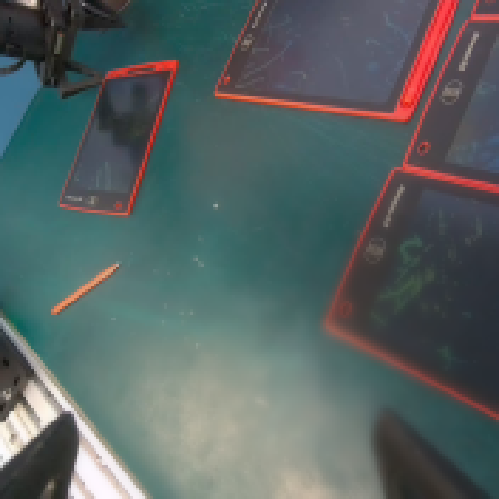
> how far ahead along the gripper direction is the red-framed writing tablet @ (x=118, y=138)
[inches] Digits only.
16.4
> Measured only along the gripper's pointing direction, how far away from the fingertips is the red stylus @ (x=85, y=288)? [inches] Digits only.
10.9
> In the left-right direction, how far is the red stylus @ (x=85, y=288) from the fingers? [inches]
7.0 to the left
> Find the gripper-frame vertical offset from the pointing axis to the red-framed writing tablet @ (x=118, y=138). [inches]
1.3 up
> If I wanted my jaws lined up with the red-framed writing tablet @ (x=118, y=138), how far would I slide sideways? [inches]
6.1 to the left
